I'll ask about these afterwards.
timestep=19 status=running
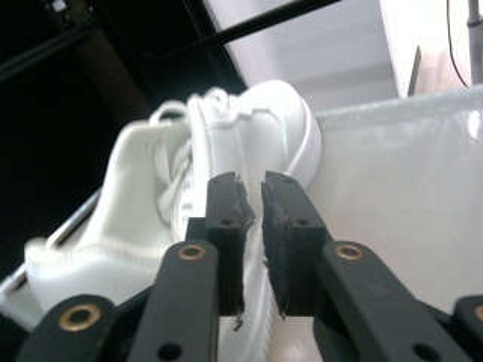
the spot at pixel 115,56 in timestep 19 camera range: 1.30 meters
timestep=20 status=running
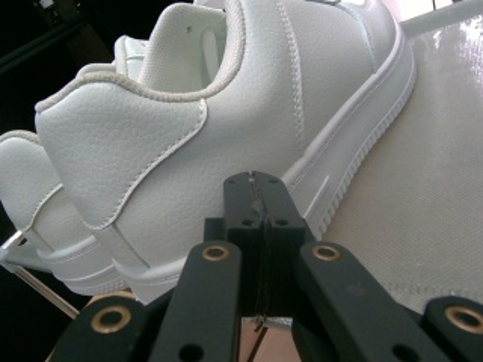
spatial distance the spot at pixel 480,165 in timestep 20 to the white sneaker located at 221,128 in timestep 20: 0.12 meters
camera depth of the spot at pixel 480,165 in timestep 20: 0.15 meters
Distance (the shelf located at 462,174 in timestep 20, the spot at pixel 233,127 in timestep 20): 0.11 meters
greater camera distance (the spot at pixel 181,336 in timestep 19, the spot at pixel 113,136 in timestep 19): the spot at pixel 113,136 in timestep 19
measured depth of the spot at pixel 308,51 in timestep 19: 1.55 meters
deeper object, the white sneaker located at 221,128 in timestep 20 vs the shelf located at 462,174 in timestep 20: the shelf
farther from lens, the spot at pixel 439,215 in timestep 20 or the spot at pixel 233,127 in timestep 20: the spot at pixel 439,215 in timestep 20
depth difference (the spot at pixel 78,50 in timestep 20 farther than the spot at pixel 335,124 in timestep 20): 1.12 meters
